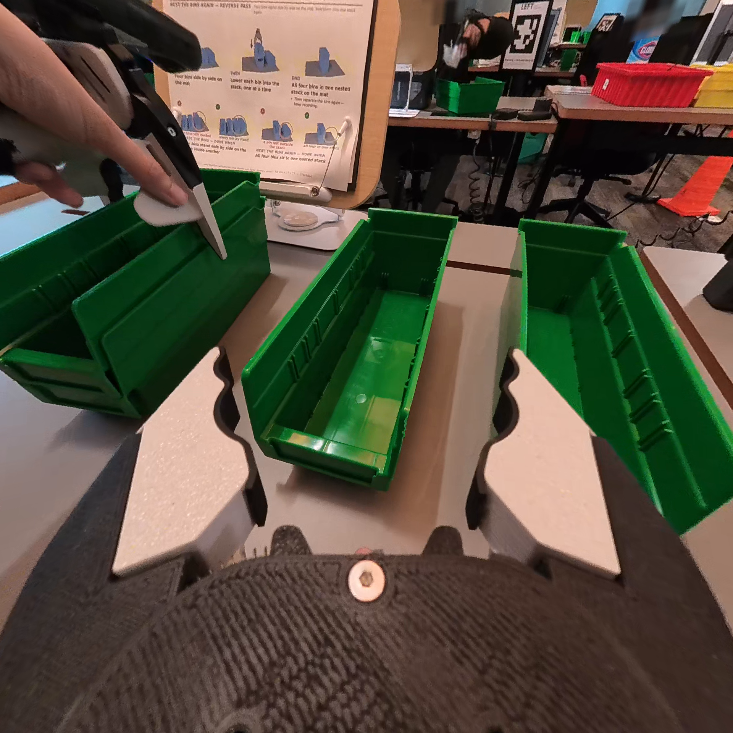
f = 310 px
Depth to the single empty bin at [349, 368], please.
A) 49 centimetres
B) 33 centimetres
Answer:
B
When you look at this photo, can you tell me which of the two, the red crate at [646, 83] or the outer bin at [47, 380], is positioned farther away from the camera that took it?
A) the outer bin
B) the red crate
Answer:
B
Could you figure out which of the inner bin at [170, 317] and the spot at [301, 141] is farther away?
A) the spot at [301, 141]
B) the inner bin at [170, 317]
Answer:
A
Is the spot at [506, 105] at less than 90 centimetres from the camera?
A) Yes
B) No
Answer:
B
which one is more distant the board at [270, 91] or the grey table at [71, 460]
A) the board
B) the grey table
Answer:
A
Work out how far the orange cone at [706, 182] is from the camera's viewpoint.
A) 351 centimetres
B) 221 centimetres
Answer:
B
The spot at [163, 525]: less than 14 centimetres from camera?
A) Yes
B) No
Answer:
A
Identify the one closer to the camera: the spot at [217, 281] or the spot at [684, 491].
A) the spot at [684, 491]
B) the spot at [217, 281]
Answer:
A
